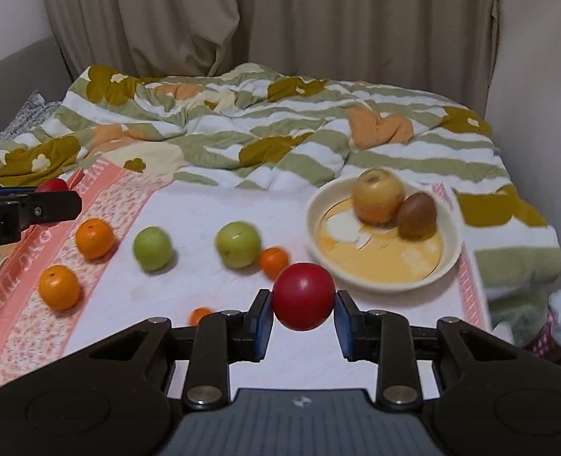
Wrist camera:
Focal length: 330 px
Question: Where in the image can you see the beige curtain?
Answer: (296, 10)

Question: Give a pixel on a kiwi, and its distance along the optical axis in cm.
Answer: (417, 215), 39 cm

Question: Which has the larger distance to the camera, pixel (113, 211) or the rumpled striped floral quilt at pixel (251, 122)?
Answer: the rumpled striped floral quilt at pixel (251, 122)

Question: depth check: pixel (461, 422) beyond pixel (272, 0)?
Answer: no

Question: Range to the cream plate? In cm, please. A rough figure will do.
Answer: 38 cm

